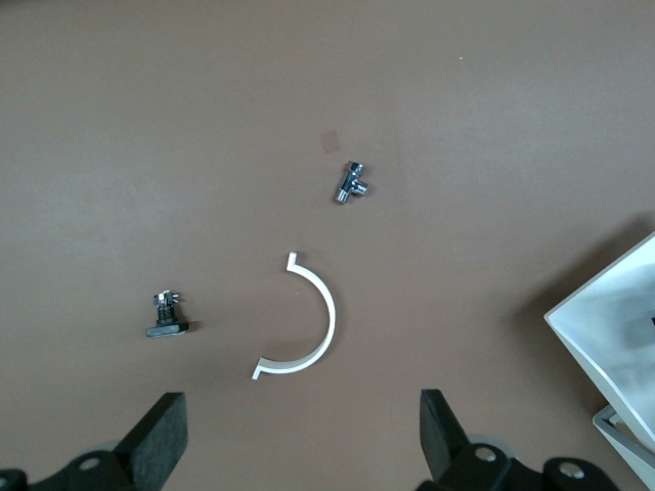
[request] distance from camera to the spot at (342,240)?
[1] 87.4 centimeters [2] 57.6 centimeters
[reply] [2]
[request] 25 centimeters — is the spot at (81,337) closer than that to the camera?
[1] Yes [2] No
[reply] [2]
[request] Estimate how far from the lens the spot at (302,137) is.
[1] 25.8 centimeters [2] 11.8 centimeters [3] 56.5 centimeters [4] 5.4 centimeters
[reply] [3]
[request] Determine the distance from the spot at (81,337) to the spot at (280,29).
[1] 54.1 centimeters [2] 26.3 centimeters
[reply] [1]
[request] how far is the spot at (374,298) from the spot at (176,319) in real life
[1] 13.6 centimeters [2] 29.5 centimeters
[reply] [2]
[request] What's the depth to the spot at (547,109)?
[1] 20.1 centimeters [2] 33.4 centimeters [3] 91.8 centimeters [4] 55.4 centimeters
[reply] [4]
